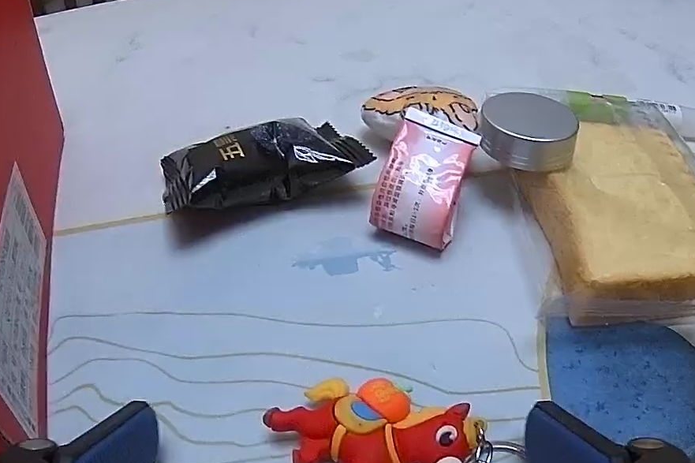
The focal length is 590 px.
<question>If the horse keychain were moved to exactly where the black packet at (270, 162) is, would it look smaller in the photo?</question>
<answer>yes</answer>
<question>A shout from the camera bounces off each object. Which of the horse keychain or the black packet at (270, 162) sends its echo back quicker?</question>
<answer>the horse keychain</answer>
